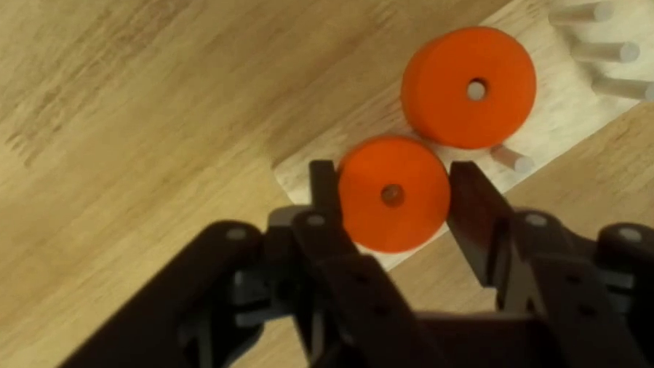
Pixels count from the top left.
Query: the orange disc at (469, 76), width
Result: about 3.9 cm
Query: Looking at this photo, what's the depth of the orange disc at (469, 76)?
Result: about 15.9 cm
